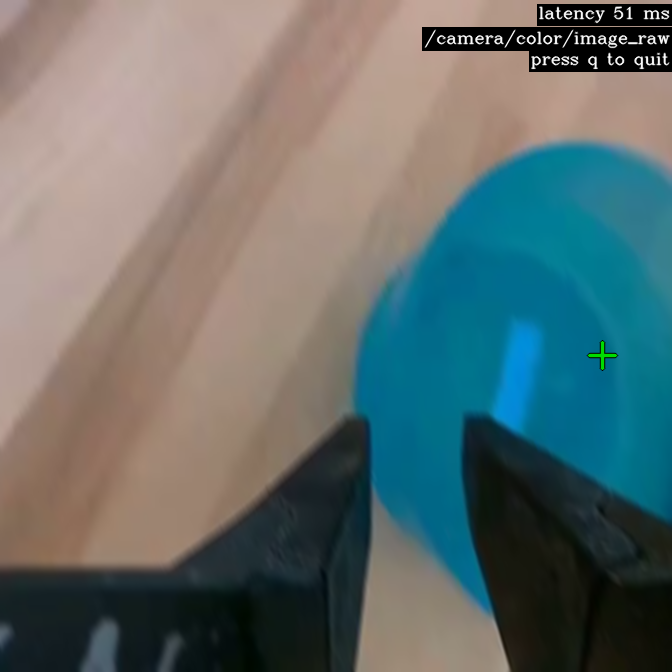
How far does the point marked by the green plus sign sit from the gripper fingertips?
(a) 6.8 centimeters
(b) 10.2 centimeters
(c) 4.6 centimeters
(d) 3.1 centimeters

b

